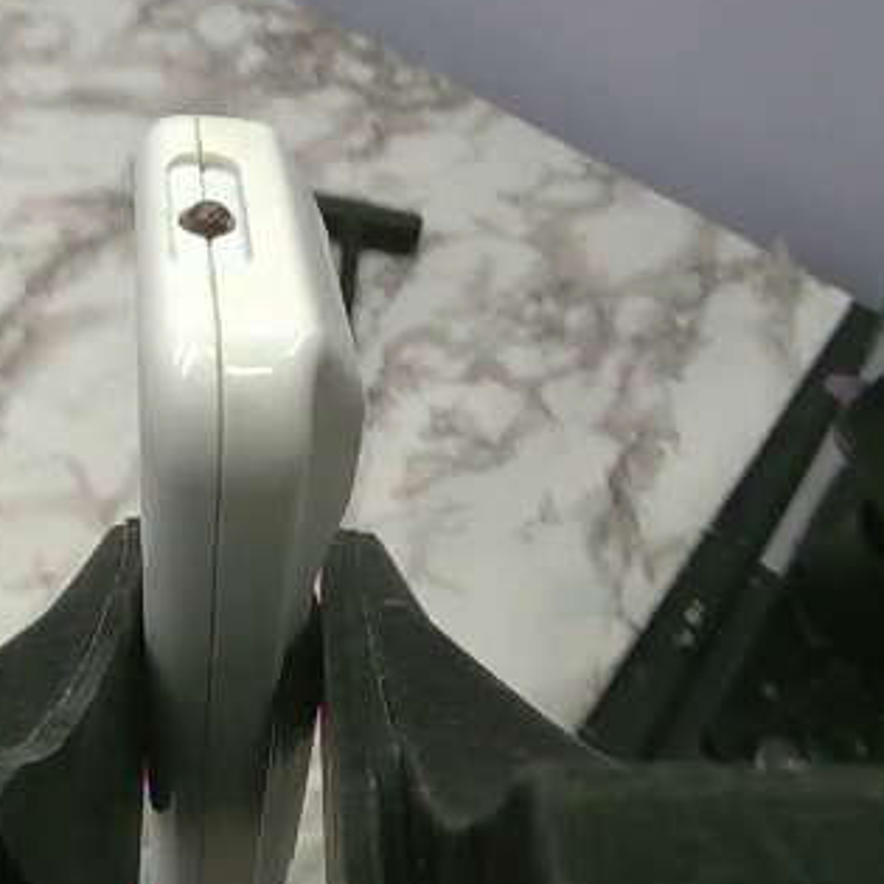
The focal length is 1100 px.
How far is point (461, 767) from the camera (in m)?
0.074
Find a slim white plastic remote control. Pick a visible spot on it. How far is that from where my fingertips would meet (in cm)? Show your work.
Where the fingertips would meet: at (255, 562), depth ≈ 14.9 cm
Slim white plastic remote control: at (248, 355), depth ≈ 8.6 cm
Ahead = object depth - fingertip depth = 8.6 - 14.9 = -6.3 cm
Right of the fingertips ≈ 0.2 cm
Down from the fingertips ≈ -2.4 cm
Distance = sqrt(ahead^2 + right^2 + down^2) = sqrt((-6.3)^2 + 0.2^2 + (-2.4)^2) = 6.7 cm
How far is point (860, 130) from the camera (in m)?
0.634
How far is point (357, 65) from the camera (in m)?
0.740
